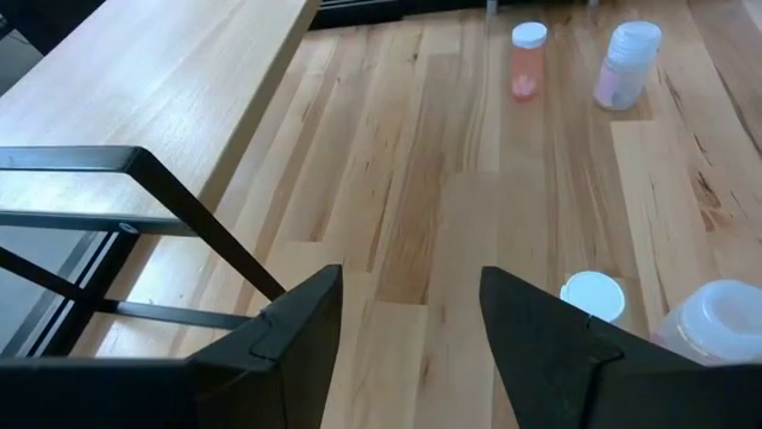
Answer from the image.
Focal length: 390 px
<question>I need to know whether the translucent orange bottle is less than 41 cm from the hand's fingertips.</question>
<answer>yep</answer>
